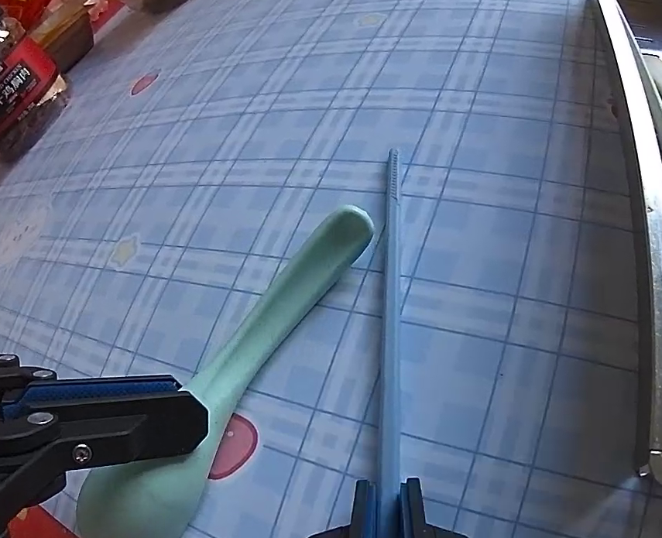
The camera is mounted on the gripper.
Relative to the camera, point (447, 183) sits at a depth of 173 mm.
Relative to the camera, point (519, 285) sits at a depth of 141 mm.
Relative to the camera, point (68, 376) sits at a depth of 193 mm.
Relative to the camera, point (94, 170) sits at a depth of 279 mm.
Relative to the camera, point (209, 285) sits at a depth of 186 mm.
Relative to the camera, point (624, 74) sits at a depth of 124 mm.
